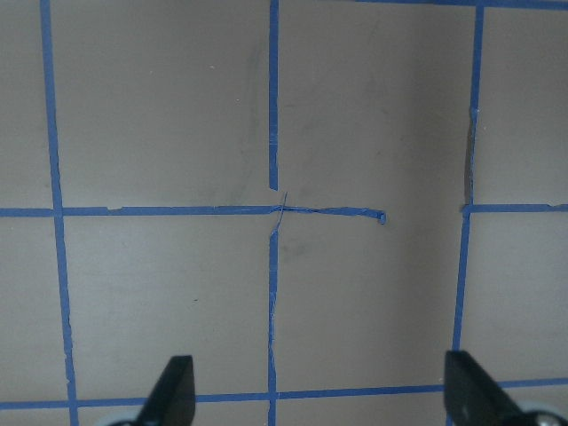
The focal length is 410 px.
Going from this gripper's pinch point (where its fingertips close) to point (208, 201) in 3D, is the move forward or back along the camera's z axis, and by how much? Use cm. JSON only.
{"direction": "forward", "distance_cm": 31.7}

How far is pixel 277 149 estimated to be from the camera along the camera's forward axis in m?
0.47

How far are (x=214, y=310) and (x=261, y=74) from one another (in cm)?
28.1

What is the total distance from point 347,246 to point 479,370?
372 mm

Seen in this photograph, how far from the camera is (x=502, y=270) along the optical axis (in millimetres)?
521

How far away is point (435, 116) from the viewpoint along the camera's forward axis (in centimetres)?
48.2

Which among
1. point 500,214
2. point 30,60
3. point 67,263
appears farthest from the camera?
point 500,214

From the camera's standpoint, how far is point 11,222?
464 mm

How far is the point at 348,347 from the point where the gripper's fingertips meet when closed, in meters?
0.38

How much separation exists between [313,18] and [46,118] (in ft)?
1.02

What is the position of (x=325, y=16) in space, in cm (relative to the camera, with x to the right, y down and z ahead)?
(4.4, -21.9, 45.4)

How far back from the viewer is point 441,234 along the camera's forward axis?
50.7 cm

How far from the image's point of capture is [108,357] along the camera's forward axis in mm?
499

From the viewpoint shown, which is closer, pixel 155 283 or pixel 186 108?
pixel 186 108

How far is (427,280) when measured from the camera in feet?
1.69

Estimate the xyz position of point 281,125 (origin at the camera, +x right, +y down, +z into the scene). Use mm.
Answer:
(-4, -101, 470)

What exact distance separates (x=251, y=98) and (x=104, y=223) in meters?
0.22

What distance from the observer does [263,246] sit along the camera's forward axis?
1.613 feet

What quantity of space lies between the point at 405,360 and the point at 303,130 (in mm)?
320

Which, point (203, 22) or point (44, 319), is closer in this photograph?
point (203, 22)

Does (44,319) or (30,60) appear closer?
(30,60)

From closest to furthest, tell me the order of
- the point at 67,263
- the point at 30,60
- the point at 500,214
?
1. the point at 30,60
2. the point at 67,263
3. the point at 500,214

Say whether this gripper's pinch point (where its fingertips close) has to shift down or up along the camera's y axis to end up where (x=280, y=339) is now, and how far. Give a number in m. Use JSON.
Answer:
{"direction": "down", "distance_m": 0.098}

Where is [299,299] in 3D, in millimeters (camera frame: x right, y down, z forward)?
(17, 104, 506)

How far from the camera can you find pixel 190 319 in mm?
499

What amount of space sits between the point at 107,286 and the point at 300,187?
0.835 feet

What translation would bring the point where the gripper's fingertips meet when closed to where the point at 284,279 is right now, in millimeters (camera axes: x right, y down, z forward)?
(-13, 21, 340)
